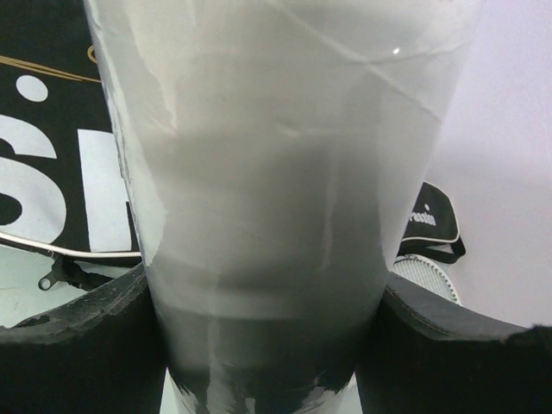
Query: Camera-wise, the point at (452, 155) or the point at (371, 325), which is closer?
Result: point at (371, 325)
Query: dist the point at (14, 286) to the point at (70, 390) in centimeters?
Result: 21.4
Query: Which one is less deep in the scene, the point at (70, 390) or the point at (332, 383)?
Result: point at (70, 390)
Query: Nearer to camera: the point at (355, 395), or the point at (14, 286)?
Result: point at (14, 286)
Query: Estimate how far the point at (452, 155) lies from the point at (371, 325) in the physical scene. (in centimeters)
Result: 61.6
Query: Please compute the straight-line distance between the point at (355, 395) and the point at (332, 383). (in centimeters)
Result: 32.4
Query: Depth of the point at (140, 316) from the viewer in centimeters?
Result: 9.6
